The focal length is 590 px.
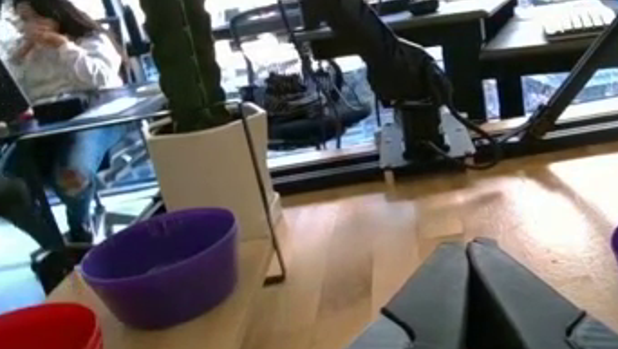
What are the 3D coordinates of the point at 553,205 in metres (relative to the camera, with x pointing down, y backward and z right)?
(0.034, -0.608, 0.268)

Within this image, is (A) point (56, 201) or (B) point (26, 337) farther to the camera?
(A) point (56, 201)

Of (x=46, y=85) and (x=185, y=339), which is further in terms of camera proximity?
(x=46, y=85)

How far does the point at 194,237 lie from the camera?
56.3 centimetres

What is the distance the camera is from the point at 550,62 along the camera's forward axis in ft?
3.58

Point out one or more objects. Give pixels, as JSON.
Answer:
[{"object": "person", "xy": [56, 46]}]

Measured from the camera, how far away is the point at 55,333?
43.3 centimetres

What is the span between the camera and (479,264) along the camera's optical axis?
8.7 cm

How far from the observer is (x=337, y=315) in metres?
0.51

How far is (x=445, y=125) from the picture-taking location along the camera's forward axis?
0.81 metres

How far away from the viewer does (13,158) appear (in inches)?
99.84

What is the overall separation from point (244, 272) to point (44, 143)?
221.4cm

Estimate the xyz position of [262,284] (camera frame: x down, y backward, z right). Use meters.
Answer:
(0.099, -0.545, -0.039)

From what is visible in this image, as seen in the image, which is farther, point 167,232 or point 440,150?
point 440,150

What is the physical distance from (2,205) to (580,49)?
101.2cm

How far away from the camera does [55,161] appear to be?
256.1 centimetres

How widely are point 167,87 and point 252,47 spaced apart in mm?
2701

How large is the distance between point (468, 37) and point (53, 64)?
75.22 inches
